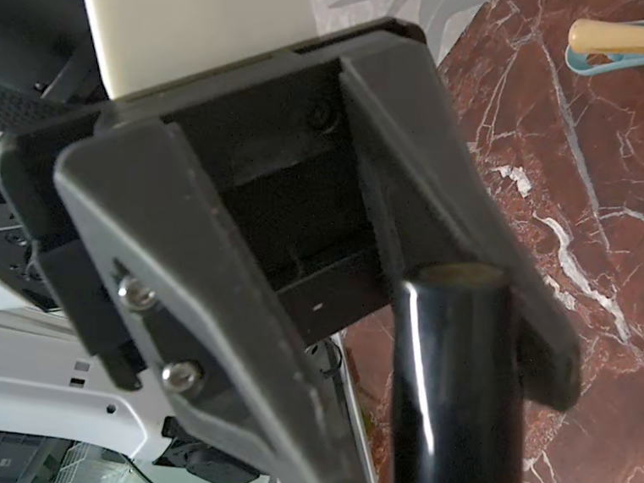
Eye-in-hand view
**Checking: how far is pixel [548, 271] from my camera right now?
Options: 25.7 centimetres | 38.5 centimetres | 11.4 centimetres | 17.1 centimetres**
38.5 centimetres

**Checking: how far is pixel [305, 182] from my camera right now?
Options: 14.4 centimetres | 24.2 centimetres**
14.4 centimetres

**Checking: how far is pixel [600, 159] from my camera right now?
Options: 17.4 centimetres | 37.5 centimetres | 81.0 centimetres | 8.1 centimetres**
37.5 centimetres

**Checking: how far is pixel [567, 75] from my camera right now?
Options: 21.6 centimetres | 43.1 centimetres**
43.1 centimetres

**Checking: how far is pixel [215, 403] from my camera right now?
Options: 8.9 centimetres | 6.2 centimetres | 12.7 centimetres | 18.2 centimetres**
12.7 centimetres

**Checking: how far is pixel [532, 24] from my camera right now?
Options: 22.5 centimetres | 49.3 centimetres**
49.3 centimetres

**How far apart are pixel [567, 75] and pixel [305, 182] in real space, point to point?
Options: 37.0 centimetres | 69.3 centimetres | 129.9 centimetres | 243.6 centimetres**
37.0 centimetres

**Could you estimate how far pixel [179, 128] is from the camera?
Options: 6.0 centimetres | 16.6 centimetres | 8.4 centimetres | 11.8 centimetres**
11.8 centimetres

